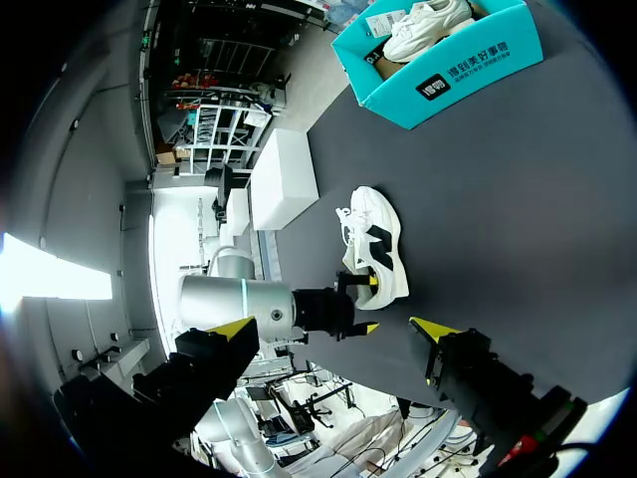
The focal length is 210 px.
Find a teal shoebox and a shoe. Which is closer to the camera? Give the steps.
Teal shoebox: at (410, 87), depth ≈ 27.0 cm
Shoe: at (370, 224), depth ≈ 45.5 cm
Comparison: 27.0 < 45.5
Closer: teal shoebox
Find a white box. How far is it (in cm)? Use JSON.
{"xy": [284, 189], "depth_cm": 64.7}
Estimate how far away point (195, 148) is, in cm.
363.8
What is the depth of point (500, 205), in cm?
27.5
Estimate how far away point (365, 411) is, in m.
1.734
